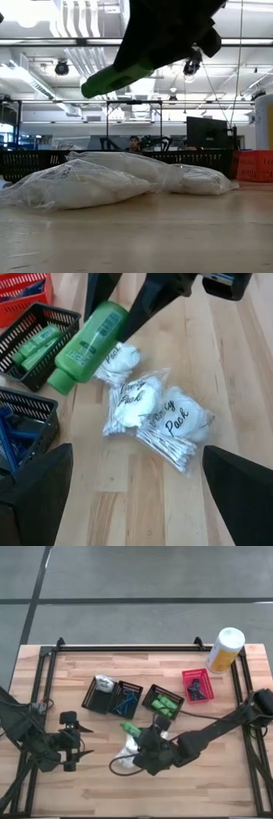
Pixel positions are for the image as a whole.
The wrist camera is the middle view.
What distance is the bright green bottle at (87, 345) from the robot's fingertips?
13.6 centimeters, roughly.
